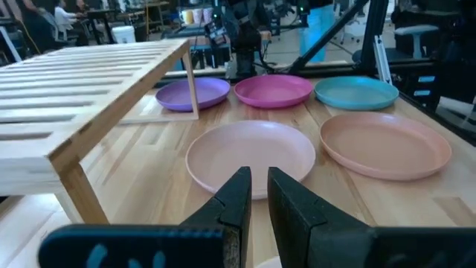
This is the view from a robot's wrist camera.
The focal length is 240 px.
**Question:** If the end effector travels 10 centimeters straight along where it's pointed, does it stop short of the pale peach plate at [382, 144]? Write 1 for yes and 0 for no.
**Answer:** 1

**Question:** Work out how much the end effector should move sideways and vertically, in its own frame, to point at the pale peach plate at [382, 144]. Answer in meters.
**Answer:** Move 0.229 meters right and 0.096 meters down.

